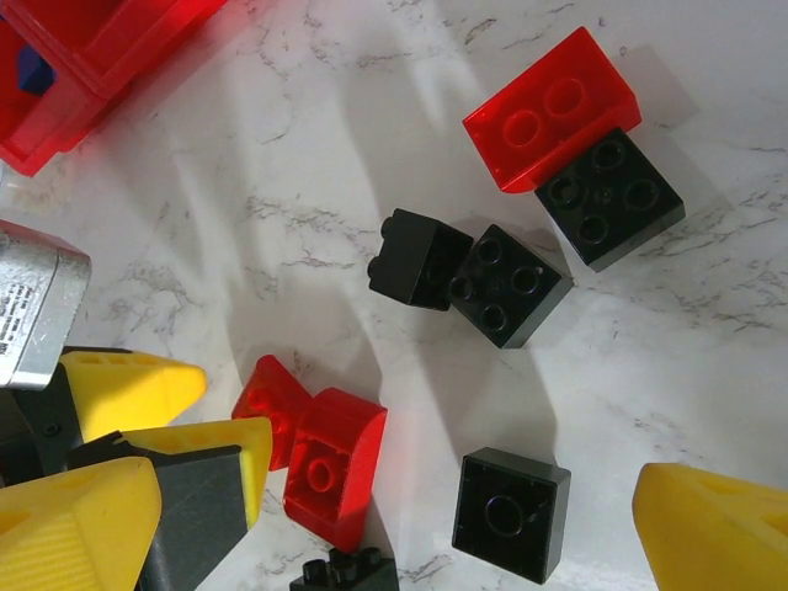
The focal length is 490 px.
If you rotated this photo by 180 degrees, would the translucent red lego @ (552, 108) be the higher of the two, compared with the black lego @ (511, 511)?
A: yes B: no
B
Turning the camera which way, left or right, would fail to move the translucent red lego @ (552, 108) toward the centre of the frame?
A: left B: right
A
